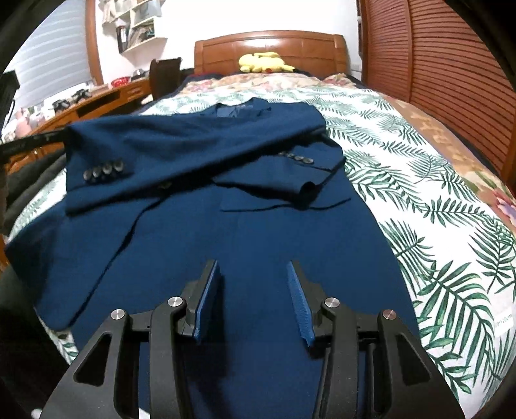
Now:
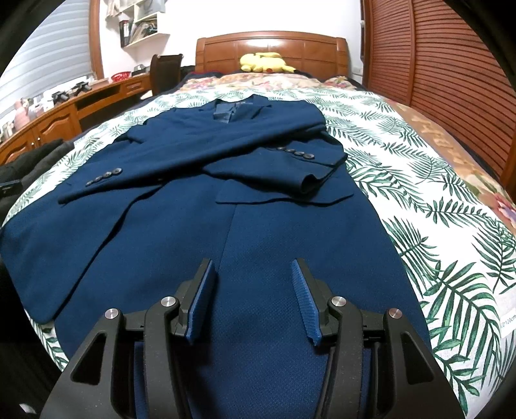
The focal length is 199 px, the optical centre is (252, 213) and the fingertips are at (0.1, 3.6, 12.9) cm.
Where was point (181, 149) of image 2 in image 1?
[185, 156]
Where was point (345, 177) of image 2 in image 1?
[343, 181]
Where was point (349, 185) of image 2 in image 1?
[347, 189]
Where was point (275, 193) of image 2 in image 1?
[276, 199]
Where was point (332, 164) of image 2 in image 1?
[331, 169]
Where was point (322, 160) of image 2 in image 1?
[320, 165]
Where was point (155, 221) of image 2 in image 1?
[164, 230]
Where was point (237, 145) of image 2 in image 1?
[240, 152]
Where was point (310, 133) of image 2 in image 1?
[310, 137]
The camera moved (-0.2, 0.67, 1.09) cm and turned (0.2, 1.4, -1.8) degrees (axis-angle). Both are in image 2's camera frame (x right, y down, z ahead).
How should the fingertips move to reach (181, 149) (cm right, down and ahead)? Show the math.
Same point in image 1: (185, 156)
Lens distortion: small
With the camera's turn undone = (185, 156) rotated by (-0.2, -1.4, 1.8) degrees = (181, 154)
Disparity in y = 154 − 149 = 5 px, too small to triangulate
Depth ≈ 25.6 cm
Right of the camera ≈ -10.0 cm
Down from the camera ≈ -9.0 cm
Offset = (right, down, depth) − fingertips = (-10.0, -9.0, 25.6) − (0.1, 3.6, 12.9) = (-10.1, -12.6, 12.7) cm
Between the fingers? no
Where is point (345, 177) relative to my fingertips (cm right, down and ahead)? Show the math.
Same point in image 1: (343, 181)
Lens distortion: small
With the camera's turn undone = (343, 181) rotated by (-0.2, -1.4, 1.8) degrees = (338, 185)
Disparity in y = 185 − 177 = 8 px, too small to triangulate
Depth ≈ 19.2 cm
Right of the camera ≈ 9.8 cm
Down from the camera ≈ -3.9 cm
Offset = (right, down, depth) − fingertips = (9.8, -3.9, 19.2) − (0.1, 3.6, 12.9) = (9.7, -7.5, 6.3) cm
Between the fingers? no
